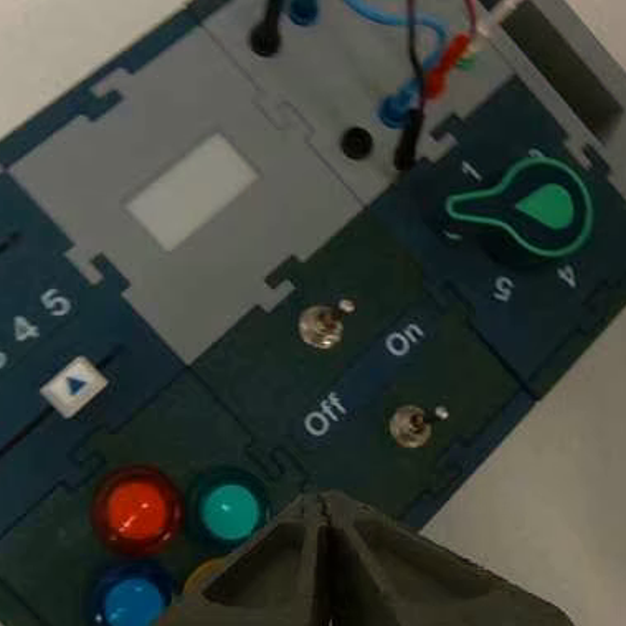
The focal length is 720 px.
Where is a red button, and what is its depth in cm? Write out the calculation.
Pixel: (134, 511)
Edge pixels: (99, 520), (180, 505)
Size in the image = sqrt((180 - 99)**2 + (520 - 505)**2) = 82 px
Real size ~ 2.9 cm
Distance = focal length * real size / size in the image = 720 * 2.9 / 82 = 25.5 cm
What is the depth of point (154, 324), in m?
0.27
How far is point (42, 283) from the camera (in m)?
0.26
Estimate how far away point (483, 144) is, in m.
0.31
